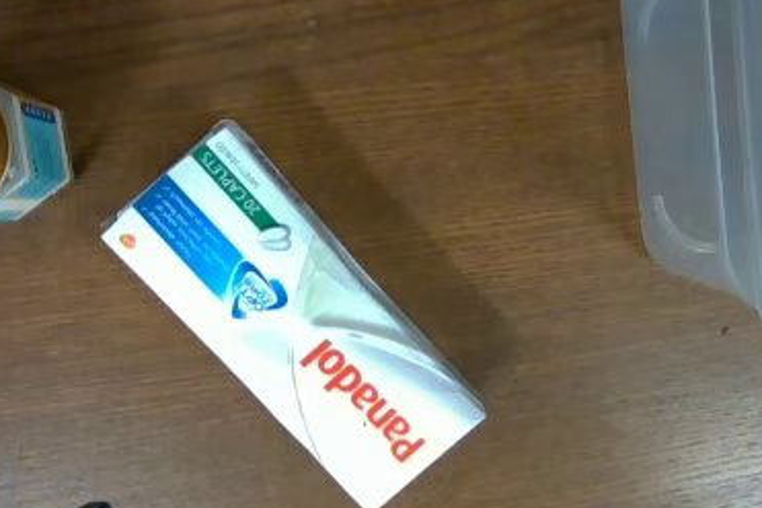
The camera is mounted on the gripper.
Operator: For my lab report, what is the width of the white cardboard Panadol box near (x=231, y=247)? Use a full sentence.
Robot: The width of the white cardboard Panadol box near (x=231, y=247) is 5 cm.
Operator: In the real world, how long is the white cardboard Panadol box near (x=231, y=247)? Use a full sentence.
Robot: The estimate for the length of the white cardboard Panadol box near (x=231, y=247) is 12 cm.
